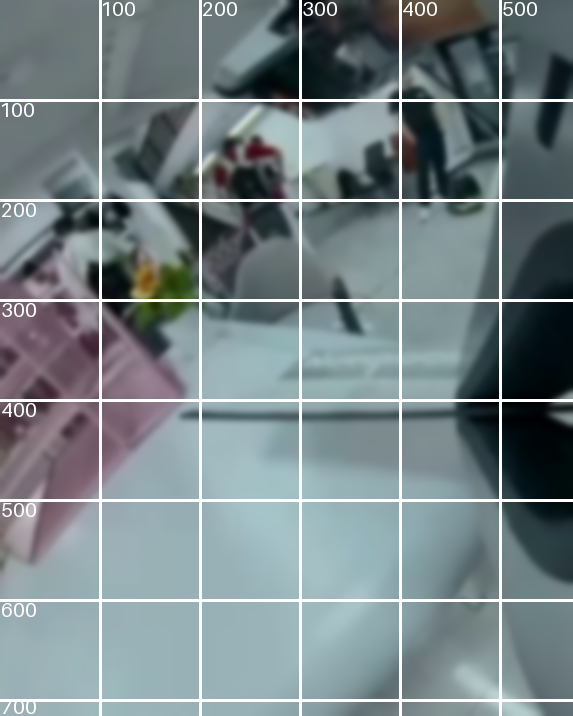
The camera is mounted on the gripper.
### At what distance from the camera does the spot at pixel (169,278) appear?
About 0.41 m.

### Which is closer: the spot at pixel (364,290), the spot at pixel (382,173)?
The spot at pixel (364,290).

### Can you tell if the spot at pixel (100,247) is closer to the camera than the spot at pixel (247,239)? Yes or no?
Yes.

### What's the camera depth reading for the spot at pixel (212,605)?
About 0.14 m.

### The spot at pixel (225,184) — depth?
About 2.51 m.

